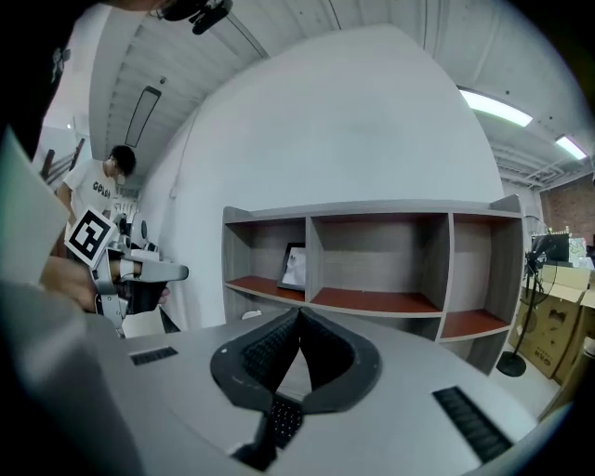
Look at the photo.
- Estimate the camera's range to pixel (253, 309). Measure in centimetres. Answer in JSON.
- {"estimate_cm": 54.7}
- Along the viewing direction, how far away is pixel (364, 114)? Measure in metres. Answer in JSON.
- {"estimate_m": 0.391}
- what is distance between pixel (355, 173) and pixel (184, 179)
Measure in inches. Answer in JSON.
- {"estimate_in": 50.3}
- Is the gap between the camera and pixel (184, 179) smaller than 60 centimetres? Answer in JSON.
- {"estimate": false}
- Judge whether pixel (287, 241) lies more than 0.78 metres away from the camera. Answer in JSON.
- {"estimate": false}
